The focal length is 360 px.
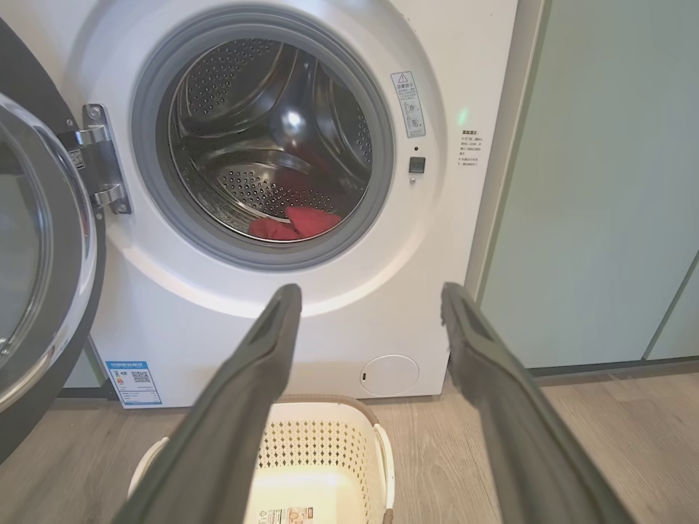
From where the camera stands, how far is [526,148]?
1.535 feet

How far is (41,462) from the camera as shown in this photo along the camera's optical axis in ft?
2.108

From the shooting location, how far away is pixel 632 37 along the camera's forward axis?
402mm

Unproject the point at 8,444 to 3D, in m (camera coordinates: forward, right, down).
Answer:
(0.370, -0.341, 0.183)

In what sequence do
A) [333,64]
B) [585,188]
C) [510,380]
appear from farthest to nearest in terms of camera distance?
[585,188] → [333,64] → [510,380]

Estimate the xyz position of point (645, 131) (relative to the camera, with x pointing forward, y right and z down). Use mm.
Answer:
(463, 426, -189)

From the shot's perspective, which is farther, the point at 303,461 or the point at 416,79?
the point at 303,461

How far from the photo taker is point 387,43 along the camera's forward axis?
40.7 centimetres

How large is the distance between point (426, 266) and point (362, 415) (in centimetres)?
24.0

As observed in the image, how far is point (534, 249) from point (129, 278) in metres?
0.620

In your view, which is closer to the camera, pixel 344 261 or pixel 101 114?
pixel 101 114

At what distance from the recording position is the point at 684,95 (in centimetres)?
43.9

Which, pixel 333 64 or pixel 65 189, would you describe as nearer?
pixel 65 189

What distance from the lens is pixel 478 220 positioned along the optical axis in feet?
1.764

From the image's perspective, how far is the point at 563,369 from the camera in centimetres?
73.1

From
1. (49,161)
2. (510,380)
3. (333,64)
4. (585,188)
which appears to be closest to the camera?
(510,380)

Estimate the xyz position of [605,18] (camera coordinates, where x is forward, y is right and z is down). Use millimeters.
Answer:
(390, 313, -300)

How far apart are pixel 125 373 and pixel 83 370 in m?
0.072

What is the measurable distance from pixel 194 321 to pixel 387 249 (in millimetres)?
327

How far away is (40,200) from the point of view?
1.211ft

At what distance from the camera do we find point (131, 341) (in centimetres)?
61.2

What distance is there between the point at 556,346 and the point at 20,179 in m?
0.824

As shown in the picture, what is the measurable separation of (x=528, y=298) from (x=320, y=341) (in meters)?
0.369
